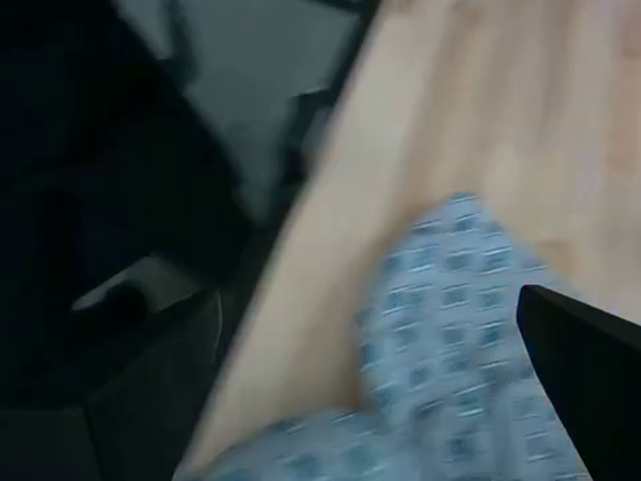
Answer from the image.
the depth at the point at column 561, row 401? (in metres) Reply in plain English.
From where the picture was taken, the point at column 561, row 401 is about 0.088 metres away.

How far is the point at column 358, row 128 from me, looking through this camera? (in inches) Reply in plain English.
The camera is separated from the point at column 358, row 128 by 14.7 inches.

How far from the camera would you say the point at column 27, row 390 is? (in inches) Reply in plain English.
The camera is separated from the point at column 27, row 390 by 2.5 inches.

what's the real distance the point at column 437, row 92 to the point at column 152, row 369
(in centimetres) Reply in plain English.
Measured in 3D, the distance from the point at column 437, row 92 to the point at column 152, row 369 is 37.6 centimetres.

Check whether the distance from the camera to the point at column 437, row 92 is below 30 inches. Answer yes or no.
Yes

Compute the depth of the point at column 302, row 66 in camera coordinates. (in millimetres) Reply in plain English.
From the viewpoint of this photo, the point at column 302, row 66 is 393 millimetres away.

